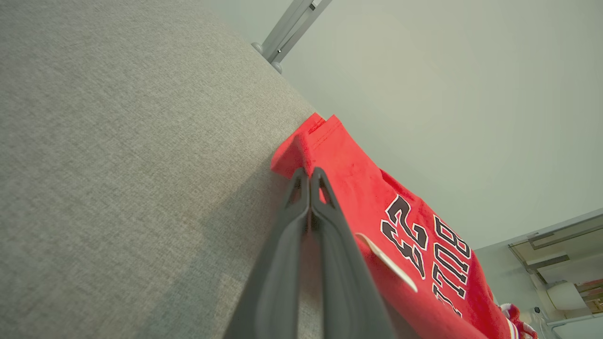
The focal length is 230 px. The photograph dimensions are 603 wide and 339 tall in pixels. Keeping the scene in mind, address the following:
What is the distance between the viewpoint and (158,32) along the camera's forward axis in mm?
186

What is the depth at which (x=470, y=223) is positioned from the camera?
0.743 m

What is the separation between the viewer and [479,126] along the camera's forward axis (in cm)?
58.7

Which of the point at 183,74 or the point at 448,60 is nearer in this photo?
the point at 183,74

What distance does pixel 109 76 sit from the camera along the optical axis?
0.136 m

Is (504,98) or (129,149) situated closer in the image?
(129,149)

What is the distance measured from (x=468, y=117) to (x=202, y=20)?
2.083 feet

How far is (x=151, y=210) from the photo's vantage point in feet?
0.382

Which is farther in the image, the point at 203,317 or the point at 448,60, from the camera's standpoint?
the point at 448,60

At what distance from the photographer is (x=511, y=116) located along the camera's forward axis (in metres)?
0.554

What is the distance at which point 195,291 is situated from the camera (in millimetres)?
112

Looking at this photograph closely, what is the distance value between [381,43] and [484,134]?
0.362 m

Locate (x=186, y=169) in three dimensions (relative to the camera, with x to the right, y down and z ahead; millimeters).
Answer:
(-71, 5, 140)

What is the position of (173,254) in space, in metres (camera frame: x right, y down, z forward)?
(-0.064, 0.046, 0.113)

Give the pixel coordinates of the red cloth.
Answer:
(358, 197)

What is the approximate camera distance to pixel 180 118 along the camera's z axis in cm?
15.6

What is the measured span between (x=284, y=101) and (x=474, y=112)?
21.76 inches

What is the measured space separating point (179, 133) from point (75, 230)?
0.248 ft
